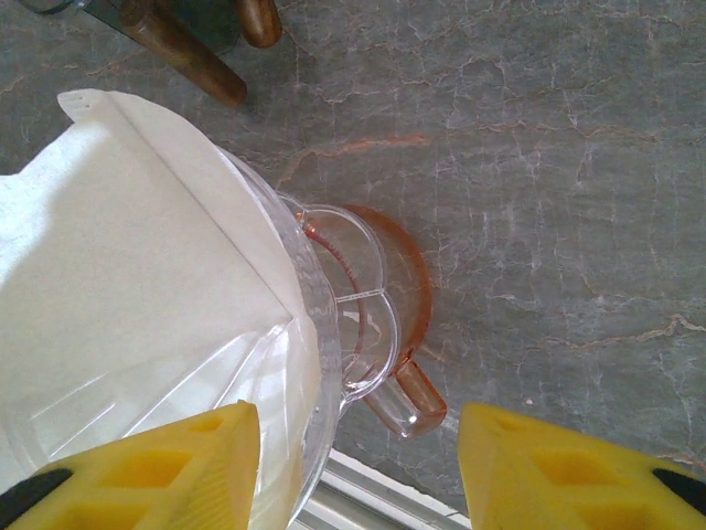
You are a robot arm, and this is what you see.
### Which object lies further away from the lens, the surface at (277, 97) or the surface at (585, 22)?
The surface at (277, 97).

### Which object lies further away from the lens, the surface at (578, 144) or the surface at (308, 73)?
The surface at (308, 73).

### How far back from the lens is the surface at (417, 308)? A rough figure will do.
24 cm.

